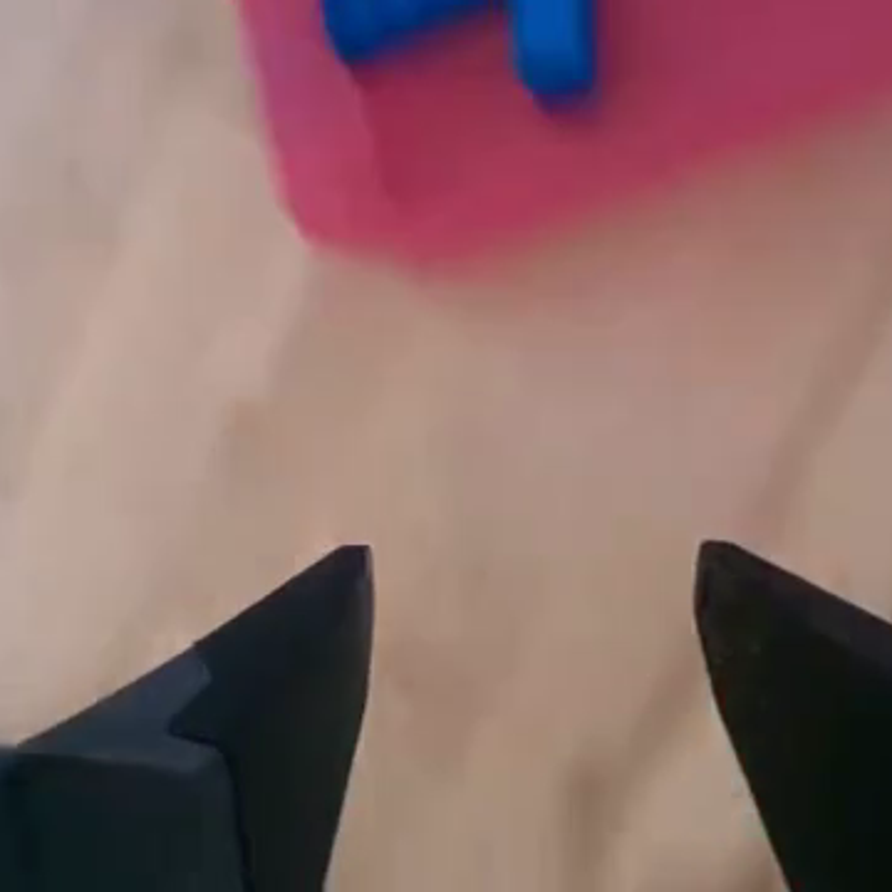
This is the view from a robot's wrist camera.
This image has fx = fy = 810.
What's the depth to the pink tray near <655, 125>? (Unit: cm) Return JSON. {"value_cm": 27.1}
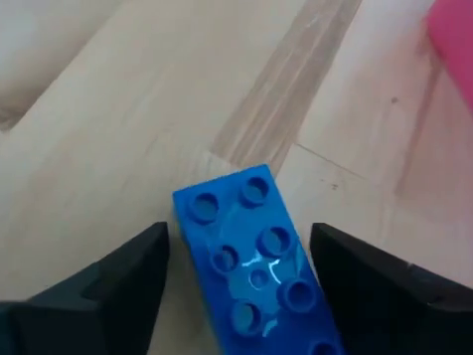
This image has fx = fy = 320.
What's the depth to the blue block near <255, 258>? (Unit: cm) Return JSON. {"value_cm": 8.7}
